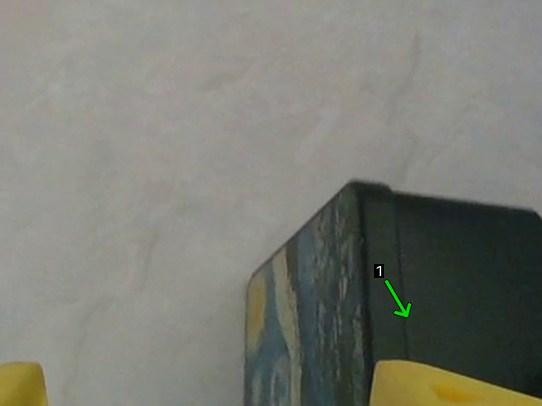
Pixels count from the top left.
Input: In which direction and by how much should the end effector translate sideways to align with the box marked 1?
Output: 0.076 m to the right.
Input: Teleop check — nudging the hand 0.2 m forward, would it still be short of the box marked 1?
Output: No.
